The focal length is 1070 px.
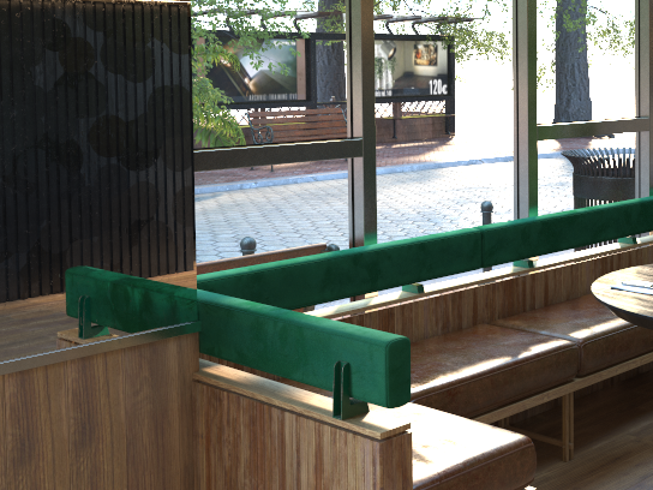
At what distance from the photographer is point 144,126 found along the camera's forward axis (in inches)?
117

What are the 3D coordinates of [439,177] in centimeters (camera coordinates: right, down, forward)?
(46, -27, 435)

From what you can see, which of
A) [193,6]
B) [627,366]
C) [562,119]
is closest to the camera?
[193,6]

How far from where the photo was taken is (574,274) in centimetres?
468

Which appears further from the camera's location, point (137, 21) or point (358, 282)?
point (358, 282)

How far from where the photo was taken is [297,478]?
2837 mm

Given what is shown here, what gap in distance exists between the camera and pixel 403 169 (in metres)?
4.22

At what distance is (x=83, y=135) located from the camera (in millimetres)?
2866

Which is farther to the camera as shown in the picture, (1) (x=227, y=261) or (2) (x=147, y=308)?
(1) (x=227, y=261)

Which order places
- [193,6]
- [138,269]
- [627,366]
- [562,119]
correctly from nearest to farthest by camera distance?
1. [138,269]
2. [193,6]
3. [627,366]
4. [562,119]

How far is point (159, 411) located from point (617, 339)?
1857 millimetres

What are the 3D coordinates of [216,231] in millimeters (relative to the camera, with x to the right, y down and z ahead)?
(-361, -51, 3693)

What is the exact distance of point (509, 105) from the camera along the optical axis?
4.58m

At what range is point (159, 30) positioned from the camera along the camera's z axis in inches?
117

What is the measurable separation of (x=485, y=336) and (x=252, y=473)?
4.42ft

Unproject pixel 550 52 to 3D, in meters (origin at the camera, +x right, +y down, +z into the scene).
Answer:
(1.01, -0.87, 4.73)

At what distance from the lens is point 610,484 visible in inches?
150

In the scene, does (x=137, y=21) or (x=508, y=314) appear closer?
(x=137, y=21)

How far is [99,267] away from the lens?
9.66 ft

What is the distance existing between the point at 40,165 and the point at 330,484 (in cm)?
108

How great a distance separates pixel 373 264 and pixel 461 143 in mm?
812

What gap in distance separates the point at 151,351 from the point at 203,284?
0.41 m

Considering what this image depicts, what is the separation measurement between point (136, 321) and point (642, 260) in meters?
2.84
